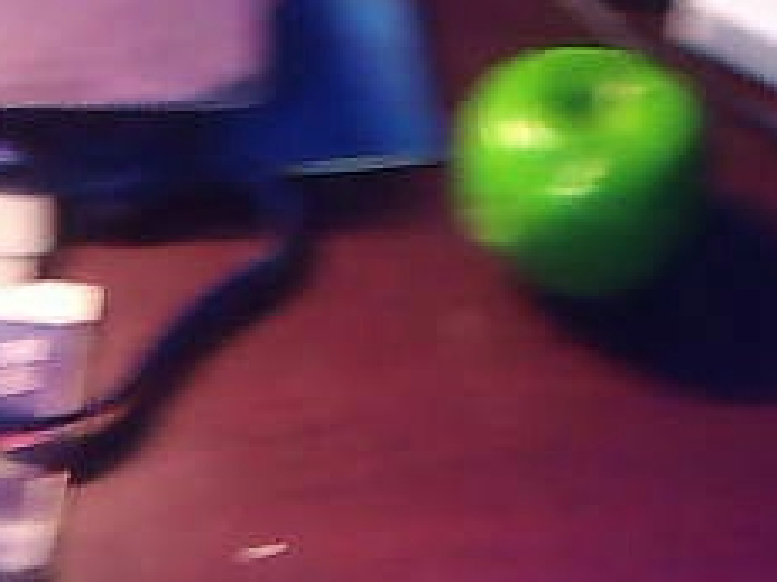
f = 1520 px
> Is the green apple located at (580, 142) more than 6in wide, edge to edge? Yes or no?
No
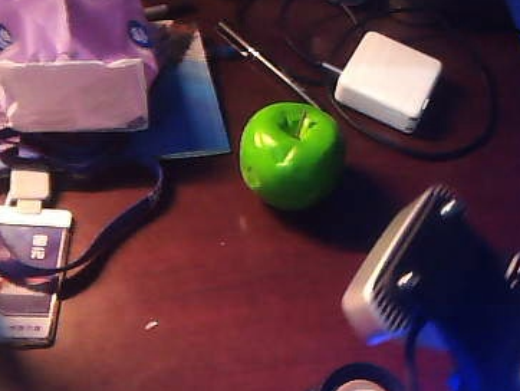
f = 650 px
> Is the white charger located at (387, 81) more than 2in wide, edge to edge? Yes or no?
Yes
